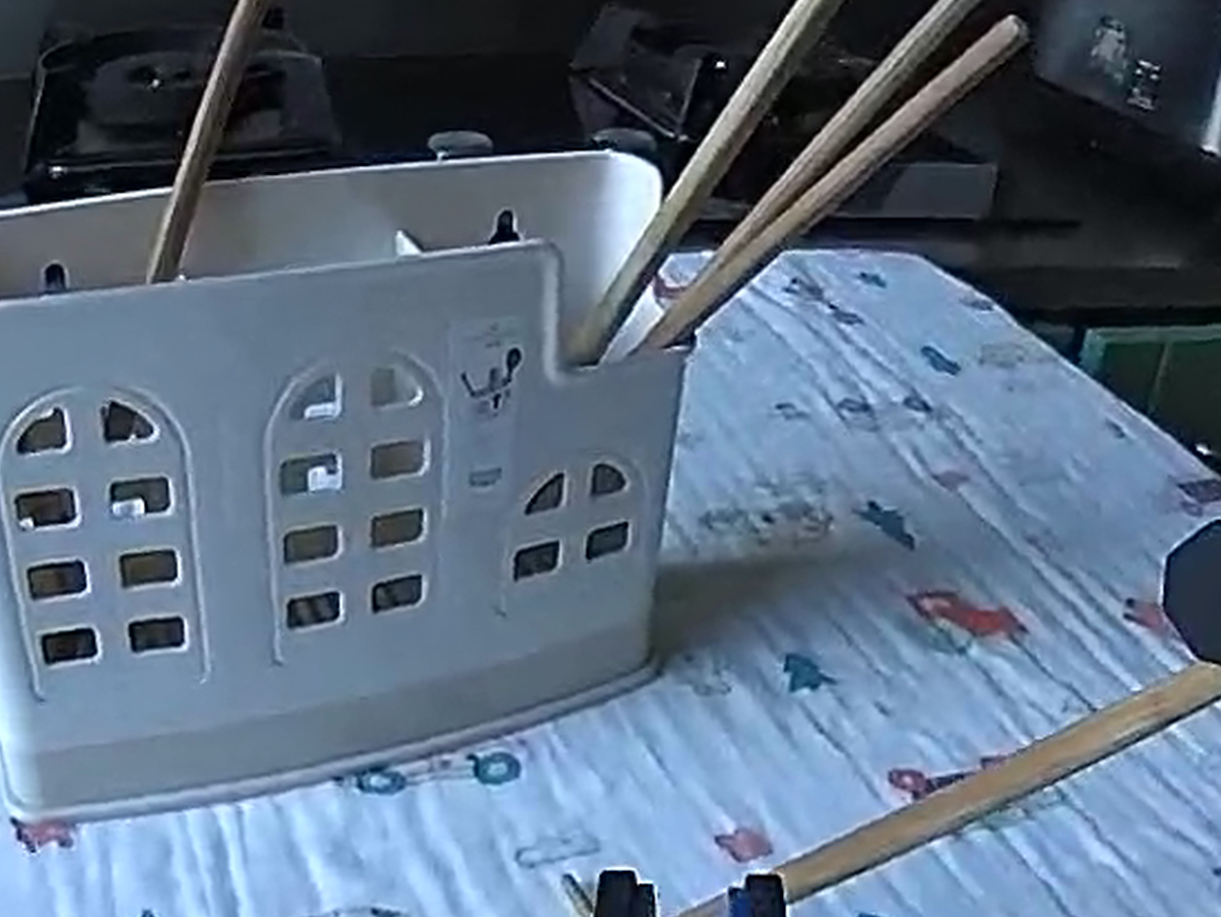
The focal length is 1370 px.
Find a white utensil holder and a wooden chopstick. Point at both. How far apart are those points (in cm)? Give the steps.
White utensil holder: at (291, 514), depth: about 31.2 cm
Wooden chopstick: at (240, 32), depth: about 30.8 cm
Offset in the image plane: about 12.1 cm
Depth offset = 31.2 - 30.8 = 0.4 cm
Distance = sqrt(offset in the image plane^2 + depth offset^2) = sqrt(12.1^2 + 0.4^2) = 12.1 cm
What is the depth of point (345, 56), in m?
1.079
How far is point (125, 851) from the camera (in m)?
0.325
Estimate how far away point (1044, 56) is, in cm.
110.9
